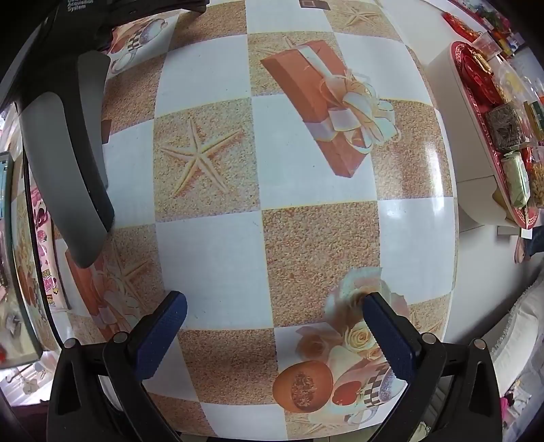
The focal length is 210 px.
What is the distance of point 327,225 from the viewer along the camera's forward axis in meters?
0.143

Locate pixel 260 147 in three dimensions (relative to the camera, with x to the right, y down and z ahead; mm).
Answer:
(-7, -58, 141)

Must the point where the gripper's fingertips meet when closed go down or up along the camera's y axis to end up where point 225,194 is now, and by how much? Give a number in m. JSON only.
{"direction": "up", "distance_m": 0.060}

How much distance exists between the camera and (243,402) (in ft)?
0.500

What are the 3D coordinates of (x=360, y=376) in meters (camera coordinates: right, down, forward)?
(0.084, 0.138, 0.145)

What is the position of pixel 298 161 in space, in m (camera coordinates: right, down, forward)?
(0.020, -0.047, 0.142)

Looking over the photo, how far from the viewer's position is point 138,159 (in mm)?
142

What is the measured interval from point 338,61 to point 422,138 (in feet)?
0.332

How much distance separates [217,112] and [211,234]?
94 millimetres

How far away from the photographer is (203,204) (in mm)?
144

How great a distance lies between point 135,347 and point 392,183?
18.6 cm

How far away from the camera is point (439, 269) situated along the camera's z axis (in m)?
0.142

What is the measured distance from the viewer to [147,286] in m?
0.148

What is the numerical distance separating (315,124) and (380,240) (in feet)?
0.326

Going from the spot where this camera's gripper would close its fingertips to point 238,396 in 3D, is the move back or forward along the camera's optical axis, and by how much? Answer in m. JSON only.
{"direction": "forward", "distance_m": 0.023}

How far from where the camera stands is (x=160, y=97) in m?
0.139

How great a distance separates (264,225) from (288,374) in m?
0.130

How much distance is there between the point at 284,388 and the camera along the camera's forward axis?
0.487 feet

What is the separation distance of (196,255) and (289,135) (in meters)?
0.111

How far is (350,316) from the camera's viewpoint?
146 mm

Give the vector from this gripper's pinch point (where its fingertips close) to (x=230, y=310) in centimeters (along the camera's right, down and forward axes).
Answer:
(-3.2, 2.6, 1.8)

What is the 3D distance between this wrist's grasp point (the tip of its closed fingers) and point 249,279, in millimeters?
23
